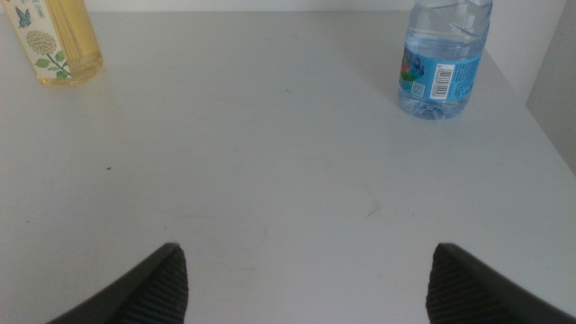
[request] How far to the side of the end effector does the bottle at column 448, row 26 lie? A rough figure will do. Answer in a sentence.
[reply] The off-center distance of the bottle at column 448, row 26 from the gripper centerline is 12 centimeters right.
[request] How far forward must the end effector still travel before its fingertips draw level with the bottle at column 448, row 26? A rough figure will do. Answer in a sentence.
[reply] For the fingertips to be even with the bottle at column 448, row 26, the arm must advance 23 centimeters.
